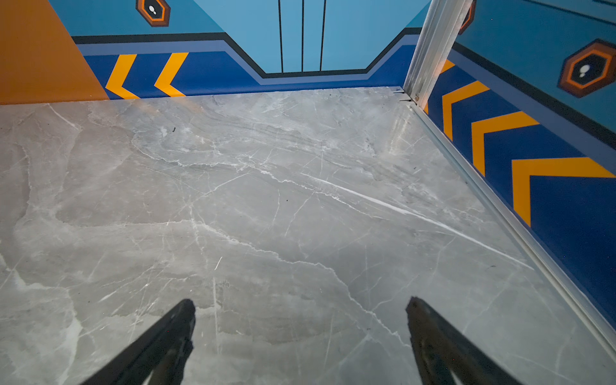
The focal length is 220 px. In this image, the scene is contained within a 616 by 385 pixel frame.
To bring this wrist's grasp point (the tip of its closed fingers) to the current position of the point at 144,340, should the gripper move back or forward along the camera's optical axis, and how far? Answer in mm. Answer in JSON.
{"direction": "back", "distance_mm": 24}

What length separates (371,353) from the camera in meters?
0.151

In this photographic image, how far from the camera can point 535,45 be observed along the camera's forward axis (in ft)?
0.829

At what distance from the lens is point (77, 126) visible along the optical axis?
31.6cm

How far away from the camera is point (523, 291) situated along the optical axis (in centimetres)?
17.8

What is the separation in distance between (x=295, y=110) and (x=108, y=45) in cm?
31.4

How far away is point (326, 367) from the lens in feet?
0.479

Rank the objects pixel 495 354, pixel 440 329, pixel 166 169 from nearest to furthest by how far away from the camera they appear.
pixel 440 329
pixel 495 354
pixel 166 169

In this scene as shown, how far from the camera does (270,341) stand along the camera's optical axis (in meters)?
0.155

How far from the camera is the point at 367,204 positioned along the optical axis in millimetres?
232

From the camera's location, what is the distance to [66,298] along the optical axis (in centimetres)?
17.1

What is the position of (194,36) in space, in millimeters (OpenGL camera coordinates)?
(-173, 228, -351)

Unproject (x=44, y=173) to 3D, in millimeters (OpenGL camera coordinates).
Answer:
(-305, 14, -256)

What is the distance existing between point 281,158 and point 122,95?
0.352 metres

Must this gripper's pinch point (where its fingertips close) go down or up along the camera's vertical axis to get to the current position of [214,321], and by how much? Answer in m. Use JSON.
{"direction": "down", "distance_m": 0.045}

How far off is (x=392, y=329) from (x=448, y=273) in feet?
0.233

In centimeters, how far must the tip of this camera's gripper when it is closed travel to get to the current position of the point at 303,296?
8.6

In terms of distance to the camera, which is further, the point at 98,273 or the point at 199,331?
the point at 98,273

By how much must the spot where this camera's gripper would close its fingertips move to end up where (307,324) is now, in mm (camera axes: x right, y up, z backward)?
(6, -47, -68)

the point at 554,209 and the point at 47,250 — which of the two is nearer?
the point at 47,250

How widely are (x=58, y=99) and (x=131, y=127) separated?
213 millimetres

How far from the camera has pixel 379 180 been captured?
25.5cm

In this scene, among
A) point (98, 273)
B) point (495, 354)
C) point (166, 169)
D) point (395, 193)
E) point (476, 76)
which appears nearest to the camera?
point (495, 354)

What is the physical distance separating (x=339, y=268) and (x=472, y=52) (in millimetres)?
374

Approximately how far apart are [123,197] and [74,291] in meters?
0.092

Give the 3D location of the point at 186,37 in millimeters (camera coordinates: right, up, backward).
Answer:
(-185, 227, -350)
